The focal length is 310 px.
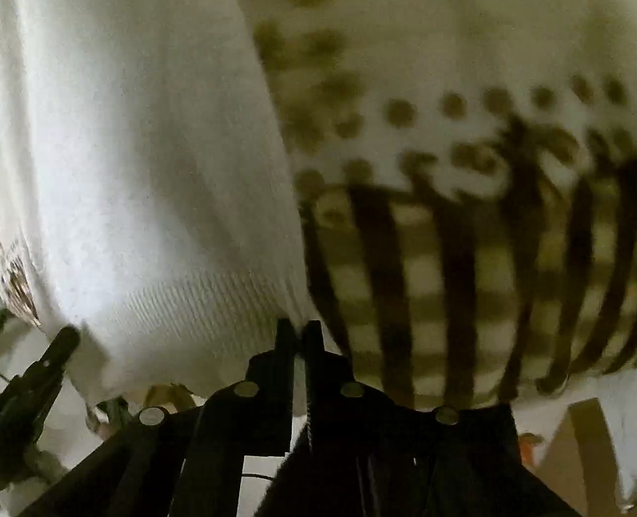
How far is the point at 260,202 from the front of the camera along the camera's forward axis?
0.390 feet

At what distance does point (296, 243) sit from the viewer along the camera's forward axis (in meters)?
0.123

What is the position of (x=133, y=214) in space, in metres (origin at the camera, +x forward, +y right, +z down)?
(0.131, -0.091, -0.021)

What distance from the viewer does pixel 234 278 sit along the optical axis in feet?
0.424

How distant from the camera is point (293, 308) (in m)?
0.128

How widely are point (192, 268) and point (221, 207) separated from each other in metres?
0.034

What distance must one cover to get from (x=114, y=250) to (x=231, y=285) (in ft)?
0.241

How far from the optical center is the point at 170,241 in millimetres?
131

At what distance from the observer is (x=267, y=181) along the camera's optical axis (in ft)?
0.383

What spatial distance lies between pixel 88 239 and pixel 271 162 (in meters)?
0.120

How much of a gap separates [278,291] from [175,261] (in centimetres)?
5.2

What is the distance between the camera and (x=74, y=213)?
0.137m

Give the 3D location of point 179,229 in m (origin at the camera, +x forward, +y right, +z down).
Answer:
(0.129, -0.063, -0.013)

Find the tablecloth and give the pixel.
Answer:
(475, 231)

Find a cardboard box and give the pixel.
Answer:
(584, 454)

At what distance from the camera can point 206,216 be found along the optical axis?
0.125 meters
